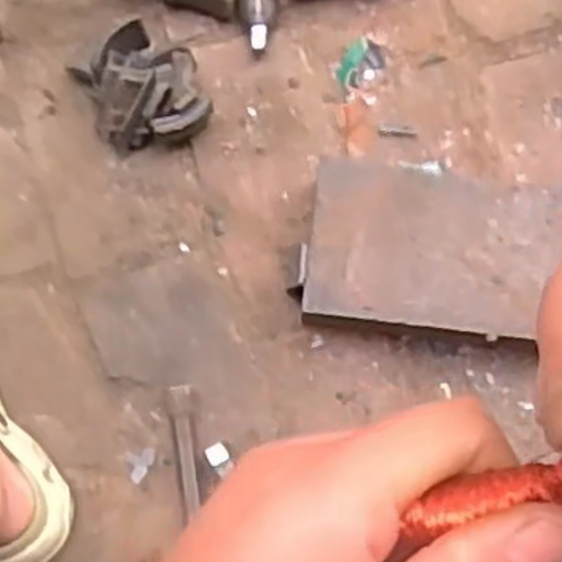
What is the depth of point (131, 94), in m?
0.70
